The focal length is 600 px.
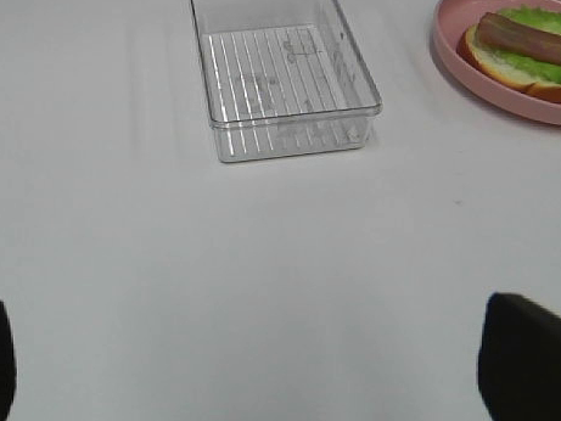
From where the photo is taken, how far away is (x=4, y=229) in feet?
1.401

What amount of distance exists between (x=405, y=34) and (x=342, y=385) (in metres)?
0.366

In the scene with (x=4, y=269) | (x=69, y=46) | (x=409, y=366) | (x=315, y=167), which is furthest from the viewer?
(x=69, y=46)

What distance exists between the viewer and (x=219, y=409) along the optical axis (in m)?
0.358

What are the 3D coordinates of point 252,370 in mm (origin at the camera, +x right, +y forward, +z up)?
(-17, 373, -98)

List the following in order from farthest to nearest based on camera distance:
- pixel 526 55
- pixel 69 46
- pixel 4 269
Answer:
pixel 69 46 > pixel 526 55 > pixel 4 269

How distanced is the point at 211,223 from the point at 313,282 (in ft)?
0.288

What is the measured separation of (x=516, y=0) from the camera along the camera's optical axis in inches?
24.34

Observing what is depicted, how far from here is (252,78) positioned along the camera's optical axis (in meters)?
0.544

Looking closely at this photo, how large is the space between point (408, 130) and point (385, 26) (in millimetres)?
147

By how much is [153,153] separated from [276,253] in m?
0.136

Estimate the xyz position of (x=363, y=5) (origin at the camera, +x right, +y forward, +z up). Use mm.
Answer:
(86, 622, 213)

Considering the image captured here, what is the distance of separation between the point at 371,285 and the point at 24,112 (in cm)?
32.2

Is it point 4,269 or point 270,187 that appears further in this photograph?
point 270,187

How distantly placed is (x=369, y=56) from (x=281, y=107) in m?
0.112

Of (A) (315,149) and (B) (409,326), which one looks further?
(A) (315,149)

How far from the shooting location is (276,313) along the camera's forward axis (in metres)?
0.398

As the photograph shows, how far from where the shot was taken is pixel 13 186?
45.2 cm

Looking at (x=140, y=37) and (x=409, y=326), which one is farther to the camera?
(x=140, y=37)

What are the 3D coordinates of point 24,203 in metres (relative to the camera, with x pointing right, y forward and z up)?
(-0.191, 0.442, 0.005)

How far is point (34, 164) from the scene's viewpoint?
0.466 metres

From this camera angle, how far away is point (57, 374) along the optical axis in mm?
365

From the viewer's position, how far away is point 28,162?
0.467 meters
